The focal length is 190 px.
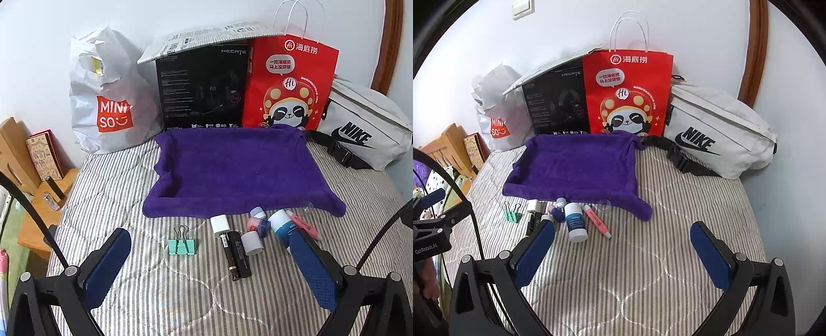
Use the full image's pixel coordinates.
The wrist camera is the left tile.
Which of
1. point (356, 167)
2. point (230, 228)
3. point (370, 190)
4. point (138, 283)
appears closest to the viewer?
point (138, 283)

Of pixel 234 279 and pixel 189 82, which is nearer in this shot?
pixel 234 279

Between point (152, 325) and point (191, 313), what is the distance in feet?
0.204

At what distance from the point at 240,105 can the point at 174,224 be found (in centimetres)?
32.4

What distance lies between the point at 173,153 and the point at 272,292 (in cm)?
33.7

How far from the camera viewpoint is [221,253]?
0.923ft

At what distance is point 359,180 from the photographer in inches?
14.93

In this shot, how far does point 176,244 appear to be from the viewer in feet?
0.930

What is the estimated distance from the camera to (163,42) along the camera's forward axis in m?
0.360

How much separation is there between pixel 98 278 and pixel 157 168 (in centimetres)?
30.3

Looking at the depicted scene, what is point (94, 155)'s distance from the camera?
0.454 metres

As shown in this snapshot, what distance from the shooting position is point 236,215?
0.329 metres

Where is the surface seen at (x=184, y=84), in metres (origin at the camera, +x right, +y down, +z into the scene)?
(-0.050, -0.194, 0.407)

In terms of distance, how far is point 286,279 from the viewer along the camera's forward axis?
241 mm

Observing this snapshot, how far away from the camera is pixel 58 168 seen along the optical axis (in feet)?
2.002

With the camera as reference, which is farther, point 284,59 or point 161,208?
point 284,59

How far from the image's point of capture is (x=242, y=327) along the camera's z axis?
0.193m

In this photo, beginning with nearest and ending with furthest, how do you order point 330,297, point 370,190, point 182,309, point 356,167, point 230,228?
point 330,297 → point 182,309 → point 230,228 → point 370,190 → point 356,167

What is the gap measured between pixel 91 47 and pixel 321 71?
49.5 cm

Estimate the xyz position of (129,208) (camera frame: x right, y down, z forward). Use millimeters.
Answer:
(-150, 77, 344)

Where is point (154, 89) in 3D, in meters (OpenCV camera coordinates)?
(-0.129, -0.192, 0.430)

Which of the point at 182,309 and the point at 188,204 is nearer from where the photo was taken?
the point at 182,309

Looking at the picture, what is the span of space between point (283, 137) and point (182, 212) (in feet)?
1.021
